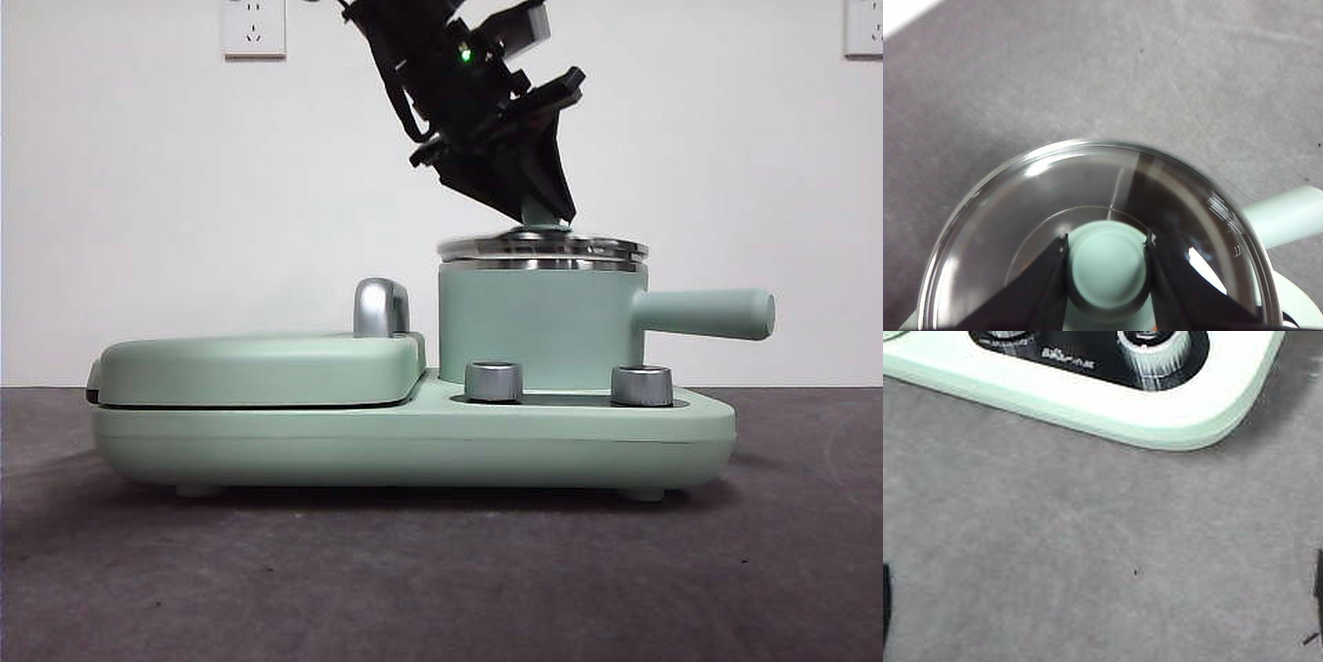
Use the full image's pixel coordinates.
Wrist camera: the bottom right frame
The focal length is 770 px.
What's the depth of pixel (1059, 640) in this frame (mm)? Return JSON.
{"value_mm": 375}

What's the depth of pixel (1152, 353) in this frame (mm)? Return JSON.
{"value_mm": 351}

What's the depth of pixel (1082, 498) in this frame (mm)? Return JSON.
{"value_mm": 407}

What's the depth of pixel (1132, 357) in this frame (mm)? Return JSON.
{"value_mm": 358}

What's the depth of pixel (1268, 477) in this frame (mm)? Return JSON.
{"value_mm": 390}

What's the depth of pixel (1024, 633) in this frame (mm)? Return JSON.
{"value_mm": 380}

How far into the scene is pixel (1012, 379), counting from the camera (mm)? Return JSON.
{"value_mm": 384}

